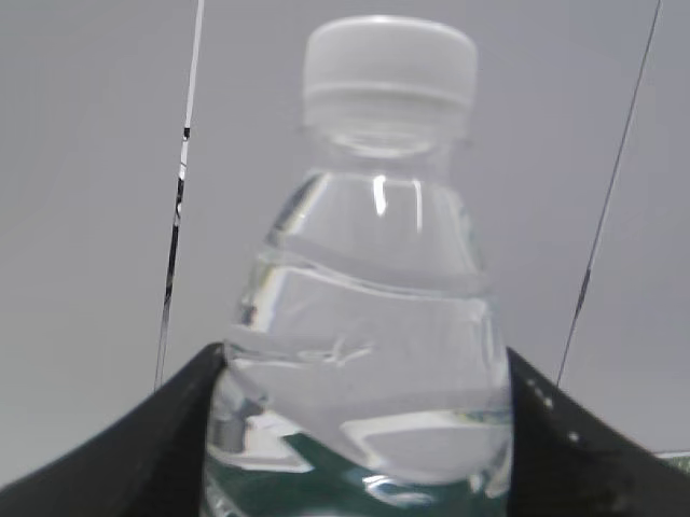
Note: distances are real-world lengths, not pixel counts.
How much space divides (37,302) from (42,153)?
109mm

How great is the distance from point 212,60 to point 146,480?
33.9cm

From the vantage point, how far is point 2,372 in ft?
1.300

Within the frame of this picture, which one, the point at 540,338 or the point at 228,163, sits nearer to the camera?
the point at 228,163

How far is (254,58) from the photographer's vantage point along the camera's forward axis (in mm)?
372

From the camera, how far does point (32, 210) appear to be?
368mm

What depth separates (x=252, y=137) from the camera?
387mm

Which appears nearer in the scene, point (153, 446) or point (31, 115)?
point (153, 446)

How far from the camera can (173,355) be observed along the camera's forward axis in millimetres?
427

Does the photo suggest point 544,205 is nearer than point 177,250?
No

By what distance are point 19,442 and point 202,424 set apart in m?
0.414

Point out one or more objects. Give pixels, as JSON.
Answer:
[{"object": "water bottle", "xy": [377, 324]}]

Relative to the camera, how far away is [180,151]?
1.239 feet

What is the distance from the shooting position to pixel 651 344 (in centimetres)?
55.8

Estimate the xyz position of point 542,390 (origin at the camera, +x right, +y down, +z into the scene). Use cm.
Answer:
(3.5, 2.7, 9.4)

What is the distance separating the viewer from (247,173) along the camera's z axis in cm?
39.4

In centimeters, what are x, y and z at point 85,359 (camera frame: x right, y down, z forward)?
(-19.8, 9.2, 40.9)

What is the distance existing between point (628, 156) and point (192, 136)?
37.5cm
